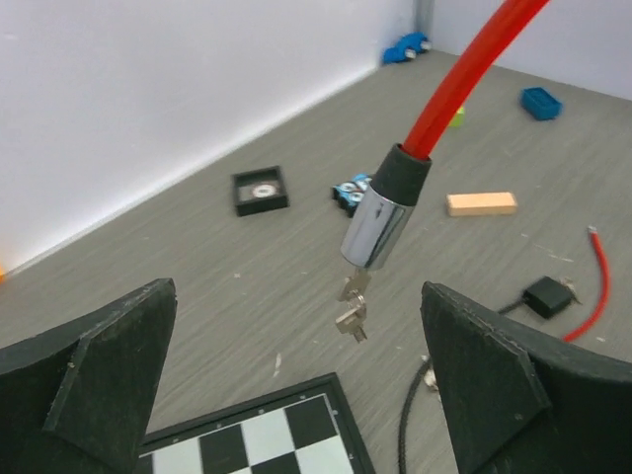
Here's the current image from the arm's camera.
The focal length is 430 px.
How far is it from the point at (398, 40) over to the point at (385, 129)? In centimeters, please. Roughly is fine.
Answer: 31
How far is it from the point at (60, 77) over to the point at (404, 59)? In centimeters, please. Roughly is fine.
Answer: 61
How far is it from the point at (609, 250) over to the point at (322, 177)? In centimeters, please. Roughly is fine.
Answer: 35
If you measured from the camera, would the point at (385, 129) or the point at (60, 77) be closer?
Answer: point at (60, 77)
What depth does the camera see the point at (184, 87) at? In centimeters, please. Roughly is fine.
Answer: 59
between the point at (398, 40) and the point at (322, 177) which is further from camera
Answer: point at (398, 40)
